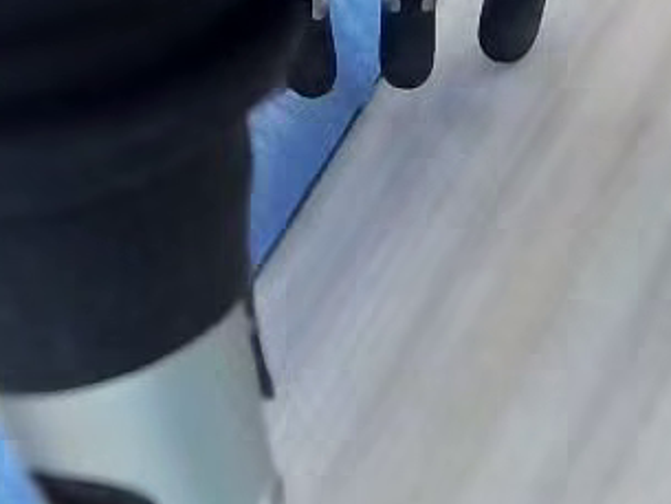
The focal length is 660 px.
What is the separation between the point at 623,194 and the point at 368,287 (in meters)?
0.07

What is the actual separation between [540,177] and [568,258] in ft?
0.07

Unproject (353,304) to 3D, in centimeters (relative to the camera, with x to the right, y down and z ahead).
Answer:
(0.4, 1.3, 16.2)

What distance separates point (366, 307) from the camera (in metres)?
0.16

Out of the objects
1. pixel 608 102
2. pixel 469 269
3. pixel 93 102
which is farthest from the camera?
pixel 469 269

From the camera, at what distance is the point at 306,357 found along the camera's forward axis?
0.523ft

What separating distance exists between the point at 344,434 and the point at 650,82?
0.09 metres

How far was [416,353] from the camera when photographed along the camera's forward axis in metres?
0.14

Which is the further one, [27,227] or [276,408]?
[276,408]

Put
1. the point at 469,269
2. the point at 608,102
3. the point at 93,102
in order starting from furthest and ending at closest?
the point at 469,269 → the point at 608,102 → the point at 93,102

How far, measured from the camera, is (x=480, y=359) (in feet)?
0.41

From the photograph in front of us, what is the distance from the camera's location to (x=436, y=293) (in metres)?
0.15

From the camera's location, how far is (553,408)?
0.10 m

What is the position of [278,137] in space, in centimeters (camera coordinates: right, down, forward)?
(-1.5, -3.0, 17.4)

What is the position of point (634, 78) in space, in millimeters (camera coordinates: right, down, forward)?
(54, -31, 118)

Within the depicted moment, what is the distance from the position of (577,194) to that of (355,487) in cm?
7.1

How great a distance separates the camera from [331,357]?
157 mm

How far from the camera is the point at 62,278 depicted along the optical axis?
4.8 centimetres

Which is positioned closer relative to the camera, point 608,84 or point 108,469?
point 108,469

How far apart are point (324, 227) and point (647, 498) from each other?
0.11 m

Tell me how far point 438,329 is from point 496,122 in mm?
47

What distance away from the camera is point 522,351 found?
0.353ft

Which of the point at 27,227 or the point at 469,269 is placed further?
the point at 469,269
